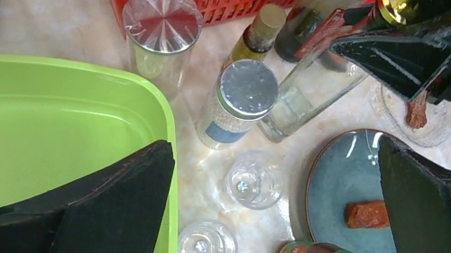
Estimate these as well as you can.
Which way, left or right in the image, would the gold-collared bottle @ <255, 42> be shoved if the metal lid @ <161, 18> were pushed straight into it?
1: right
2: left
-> 1
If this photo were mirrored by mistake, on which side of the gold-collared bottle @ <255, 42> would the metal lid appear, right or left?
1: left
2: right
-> 2
